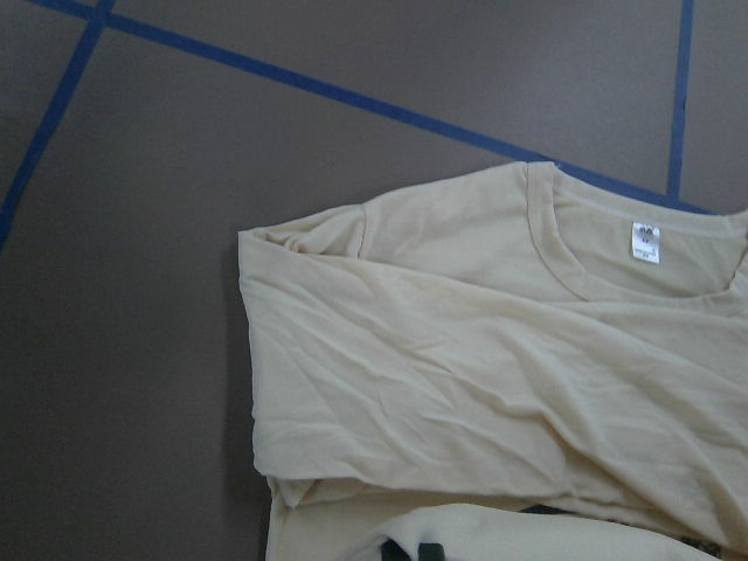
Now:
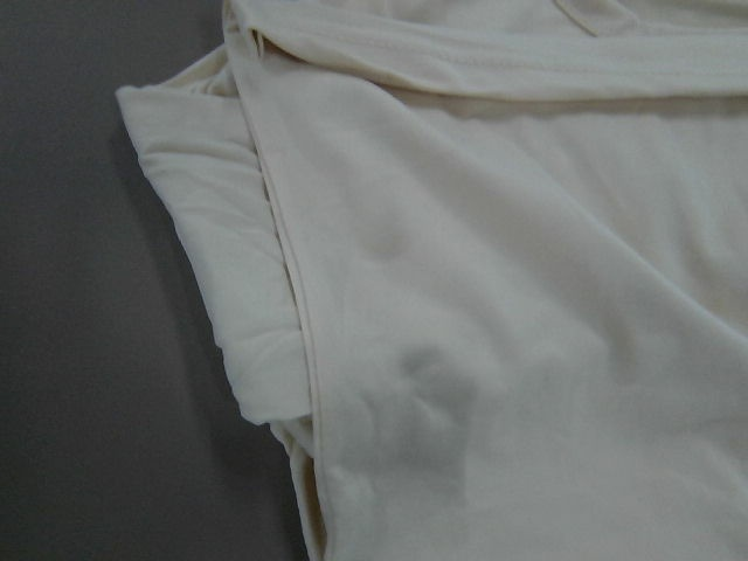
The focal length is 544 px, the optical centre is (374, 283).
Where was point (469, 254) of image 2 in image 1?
[426, 397]
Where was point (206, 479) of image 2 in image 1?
[218, 495]
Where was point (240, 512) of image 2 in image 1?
[233, 522]
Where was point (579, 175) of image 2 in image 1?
[513, 365]
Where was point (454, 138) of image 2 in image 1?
[440, 317]
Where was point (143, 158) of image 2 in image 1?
[242, 280]
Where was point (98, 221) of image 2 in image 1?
[200, 307]
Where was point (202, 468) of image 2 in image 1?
[218, 487]
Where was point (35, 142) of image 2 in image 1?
[176, 244]
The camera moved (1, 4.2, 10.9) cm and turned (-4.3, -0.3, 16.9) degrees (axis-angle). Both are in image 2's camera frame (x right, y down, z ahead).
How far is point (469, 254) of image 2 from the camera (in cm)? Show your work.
In image 1: (426, 397)
Lens distortion: small
Corrected for the turn = (426, 397) rotated by (4.3, 0.3, -16.9) degrees = (453, 335)
Parallax in y = 335 - 254 = 81 px
Pixels from centre = 335 - 283 = 52 px
Depth = (focal length · move down - pixels from centre · move ahead) / parallax = (544 · 4.2 - 52 · 10.9) / 81 = (2284.8 - 566.8) / 81 = 1718 / 81 = 21.2 cm
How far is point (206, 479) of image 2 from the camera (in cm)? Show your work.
In image 1: (218, 495)
Lens distortion: small
Corrected for the turn = (218, 495) rotated by (4.3, 0.3, -16.9) degrees = (286, 484)
Parallax in x = 286 - 206 = 80 px
Pixels from centre = 286 - 374 = -88 px
Depth = (focal length · move right - pixels from centre · move ahead) / parallax = (544 · 1 - (-88) · 10.9) / 80 = (544 - (-959.2)) / 80 = 1503.2 / 80 = 18.8 cm
